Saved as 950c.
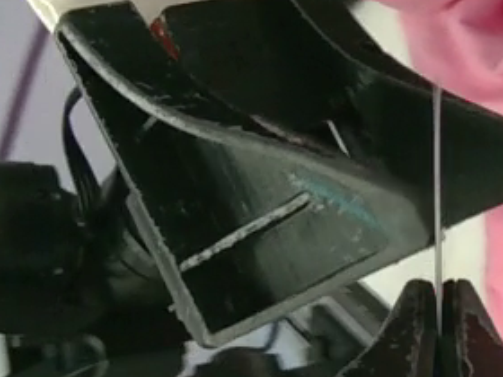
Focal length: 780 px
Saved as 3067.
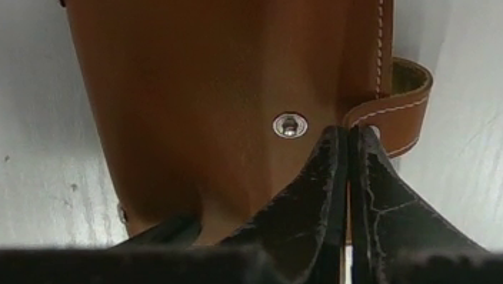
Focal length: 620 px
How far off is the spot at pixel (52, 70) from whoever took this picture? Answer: The camera is 175 millimetres from the spot at pixel (52, 70).
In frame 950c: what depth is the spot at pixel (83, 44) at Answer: Somewhere near 226 millimetres.
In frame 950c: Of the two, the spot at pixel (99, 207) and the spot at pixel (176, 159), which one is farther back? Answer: Probably the spot at pixel (99, 207).
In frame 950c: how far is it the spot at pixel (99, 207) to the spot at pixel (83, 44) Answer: My estimate is 88 millimetres.
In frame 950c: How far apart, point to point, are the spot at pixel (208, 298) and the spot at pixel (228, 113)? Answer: Around 51 millimetres, point to point.
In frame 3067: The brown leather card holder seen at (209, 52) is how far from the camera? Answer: 144 millimetres or so.
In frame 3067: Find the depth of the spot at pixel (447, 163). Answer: 192 millimetres from the camera.
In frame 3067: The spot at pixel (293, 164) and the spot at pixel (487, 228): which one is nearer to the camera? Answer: Pretty sure it's the spot at pixel (293, 164).
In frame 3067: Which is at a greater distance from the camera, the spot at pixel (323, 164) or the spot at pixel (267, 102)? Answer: The spot at pixel (267, 102) is the farther one.
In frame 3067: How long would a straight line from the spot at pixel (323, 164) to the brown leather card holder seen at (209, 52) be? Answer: Roughly 45 millimetres in a straight line.
